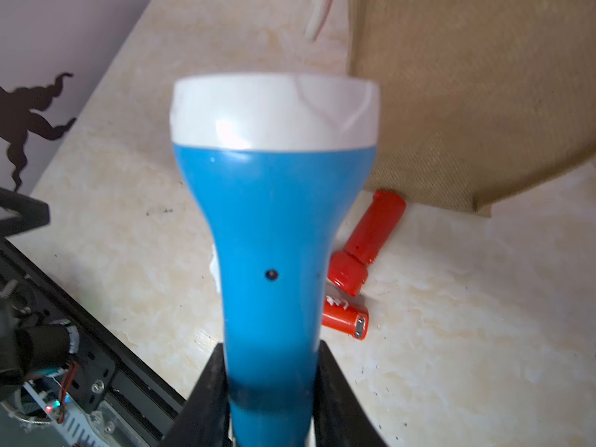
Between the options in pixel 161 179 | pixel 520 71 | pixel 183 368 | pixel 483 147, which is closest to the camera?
pixel 520 71

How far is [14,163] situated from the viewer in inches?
16.92

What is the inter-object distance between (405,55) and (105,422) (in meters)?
0.497

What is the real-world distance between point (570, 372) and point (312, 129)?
38.0cm

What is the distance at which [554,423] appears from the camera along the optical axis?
10.77 inches

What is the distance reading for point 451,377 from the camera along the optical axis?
290 millimetres

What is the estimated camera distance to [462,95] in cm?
20.3

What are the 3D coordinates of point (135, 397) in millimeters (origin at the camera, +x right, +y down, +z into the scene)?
(-219, 217, 320)

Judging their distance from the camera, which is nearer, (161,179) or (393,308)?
(393,308)

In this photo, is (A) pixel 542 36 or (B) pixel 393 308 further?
(B) pixel 393 308

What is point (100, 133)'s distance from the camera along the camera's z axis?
42.4 cm

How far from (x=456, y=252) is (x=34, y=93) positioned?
2.418 feet

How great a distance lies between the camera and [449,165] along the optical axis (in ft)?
0.931

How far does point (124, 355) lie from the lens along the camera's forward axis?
33.5 centimetres

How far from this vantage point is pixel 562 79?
0.545ft

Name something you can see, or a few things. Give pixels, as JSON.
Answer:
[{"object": "blue flashlight", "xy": [274, 232]}]

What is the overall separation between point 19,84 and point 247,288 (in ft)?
2.113

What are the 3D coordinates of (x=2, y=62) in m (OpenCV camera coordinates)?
(-0.504, -0.255, 0.365)
